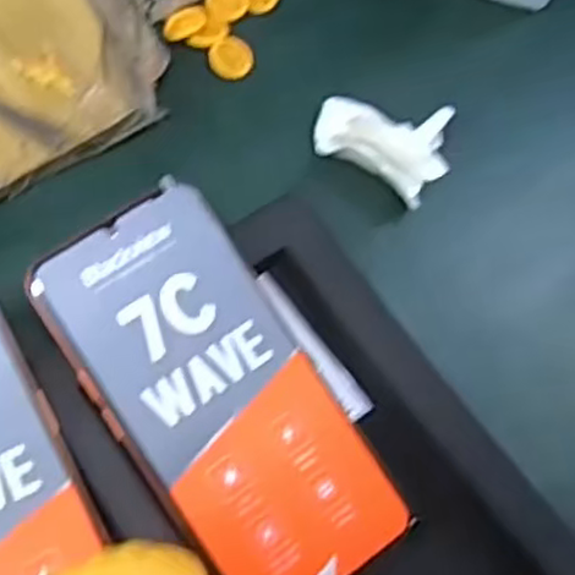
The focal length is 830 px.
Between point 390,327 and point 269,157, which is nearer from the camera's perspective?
point 390,327

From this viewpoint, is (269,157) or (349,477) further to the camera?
(269,157)

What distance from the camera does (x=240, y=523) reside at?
306 mm

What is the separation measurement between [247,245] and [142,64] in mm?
108

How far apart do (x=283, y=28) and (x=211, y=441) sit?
21.5 cm

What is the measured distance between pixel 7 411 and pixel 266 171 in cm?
16.6

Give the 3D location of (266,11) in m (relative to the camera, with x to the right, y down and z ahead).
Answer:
(-0.012, -0.139, 0.413)

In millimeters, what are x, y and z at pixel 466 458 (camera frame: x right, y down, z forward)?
(68, 66, 332)

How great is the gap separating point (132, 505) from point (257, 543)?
0.048 meters

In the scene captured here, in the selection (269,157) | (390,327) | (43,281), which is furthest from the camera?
(269,157)

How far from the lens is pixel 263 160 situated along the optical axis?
0.391 meters

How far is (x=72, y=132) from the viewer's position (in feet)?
1.191

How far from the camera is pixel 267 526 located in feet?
1.016

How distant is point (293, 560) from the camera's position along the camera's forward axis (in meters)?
0.310

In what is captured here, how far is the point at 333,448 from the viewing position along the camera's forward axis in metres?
0.322

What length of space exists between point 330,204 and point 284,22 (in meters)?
0.101

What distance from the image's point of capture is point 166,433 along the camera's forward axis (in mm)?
304

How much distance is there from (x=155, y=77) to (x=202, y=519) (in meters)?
0.201

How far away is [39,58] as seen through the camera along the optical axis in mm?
373

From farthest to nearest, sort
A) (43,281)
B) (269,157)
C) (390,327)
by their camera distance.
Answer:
(269,157) > (390,327) > (43,281)

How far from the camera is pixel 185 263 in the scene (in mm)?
318

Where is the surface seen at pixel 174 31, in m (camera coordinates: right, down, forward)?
(-0.056, -0.125, 0.396)
